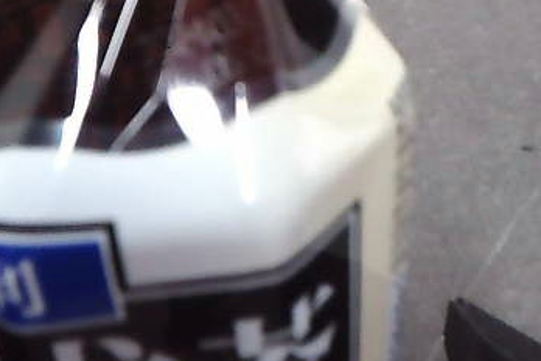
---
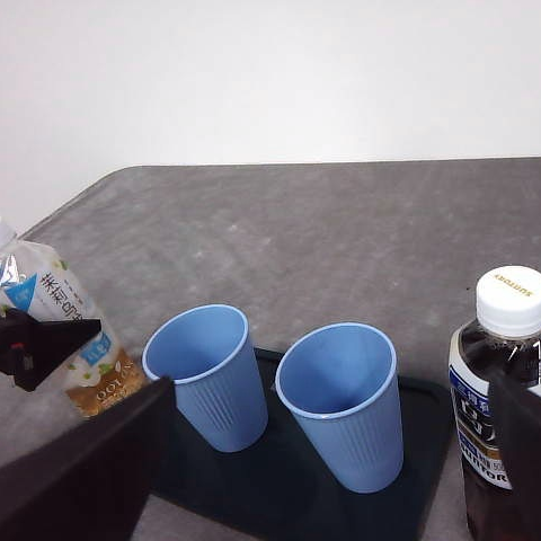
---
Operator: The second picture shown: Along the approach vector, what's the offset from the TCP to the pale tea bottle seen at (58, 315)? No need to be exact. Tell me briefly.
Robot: Around 27cm forward.
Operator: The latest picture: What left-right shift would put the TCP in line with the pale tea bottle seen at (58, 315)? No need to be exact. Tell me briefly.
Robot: 22cm left or so.
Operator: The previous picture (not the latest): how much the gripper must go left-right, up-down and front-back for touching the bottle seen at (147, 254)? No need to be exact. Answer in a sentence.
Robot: It's 1cm left, 4cm up and 5cm back.
